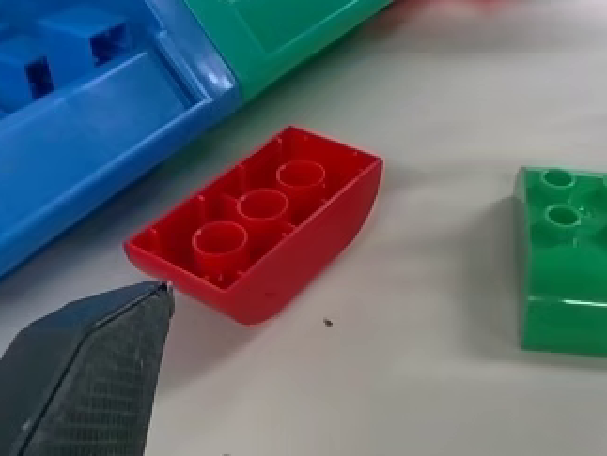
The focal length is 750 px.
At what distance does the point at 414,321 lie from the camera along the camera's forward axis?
0.584 feet

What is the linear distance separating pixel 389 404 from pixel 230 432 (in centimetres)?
3.4

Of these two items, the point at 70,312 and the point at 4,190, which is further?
the point at 4,190

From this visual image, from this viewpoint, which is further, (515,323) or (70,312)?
(515,323)

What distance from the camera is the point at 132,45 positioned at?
0.685 feet

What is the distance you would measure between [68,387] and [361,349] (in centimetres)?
10.8

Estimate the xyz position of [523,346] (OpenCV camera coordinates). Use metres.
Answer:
(0.051, 0.027, 0.167)

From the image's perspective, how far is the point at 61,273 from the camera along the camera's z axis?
0.20 meters

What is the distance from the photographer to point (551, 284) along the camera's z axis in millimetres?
164

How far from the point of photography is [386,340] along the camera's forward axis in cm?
17.3

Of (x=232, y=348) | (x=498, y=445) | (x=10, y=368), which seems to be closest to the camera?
(x=10, y=368)

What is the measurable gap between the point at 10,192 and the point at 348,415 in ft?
0.29

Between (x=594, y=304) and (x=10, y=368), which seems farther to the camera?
(x=594, y=304)

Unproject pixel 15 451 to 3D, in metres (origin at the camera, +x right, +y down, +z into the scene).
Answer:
(-0.024, 0.019, 0.064)

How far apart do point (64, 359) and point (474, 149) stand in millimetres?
181

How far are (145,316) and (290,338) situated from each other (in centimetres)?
8.5

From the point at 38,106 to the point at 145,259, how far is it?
46mm

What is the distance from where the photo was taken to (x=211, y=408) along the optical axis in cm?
16.1

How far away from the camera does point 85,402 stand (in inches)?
2.92

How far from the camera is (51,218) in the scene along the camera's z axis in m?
0.17

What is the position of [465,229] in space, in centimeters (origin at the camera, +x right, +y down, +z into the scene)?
(4.5, 0.1, 20.4)

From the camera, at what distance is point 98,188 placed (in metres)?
0.18

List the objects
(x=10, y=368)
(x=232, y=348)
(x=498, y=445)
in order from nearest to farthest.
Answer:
(x=10, y=368)
(x=498, y=445)
(x=232, y=348)
